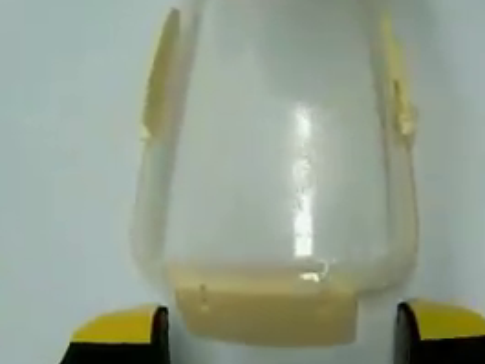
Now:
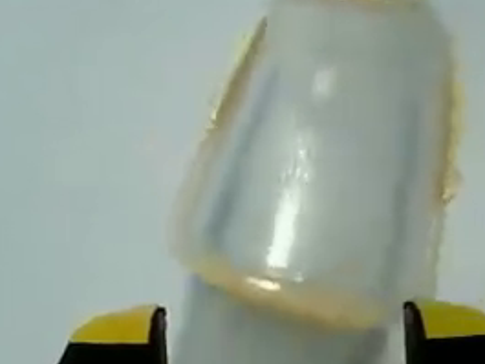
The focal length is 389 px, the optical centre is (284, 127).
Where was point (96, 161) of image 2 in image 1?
out of view
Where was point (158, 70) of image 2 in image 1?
out of view
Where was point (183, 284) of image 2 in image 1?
out of view
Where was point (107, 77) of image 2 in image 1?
out of view
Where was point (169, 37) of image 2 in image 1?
out of view
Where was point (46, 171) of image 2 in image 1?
out of view
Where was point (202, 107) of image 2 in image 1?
out of view
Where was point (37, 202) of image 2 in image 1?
out of view
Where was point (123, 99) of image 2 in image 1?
out of view
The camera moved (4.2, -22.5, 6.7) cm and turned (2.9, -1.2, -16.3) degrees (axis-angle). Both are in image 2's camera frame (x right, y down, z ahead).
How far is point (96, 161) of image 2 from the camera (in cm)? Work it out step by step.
In image 1: out of view, so can't triangulate
Estimated depth ≈ 23.0 cm
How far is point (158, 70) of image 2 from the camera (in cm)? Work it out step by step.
In image 1: out of view, so can't triangulate
Estimated depth ≈ 27.3 cm
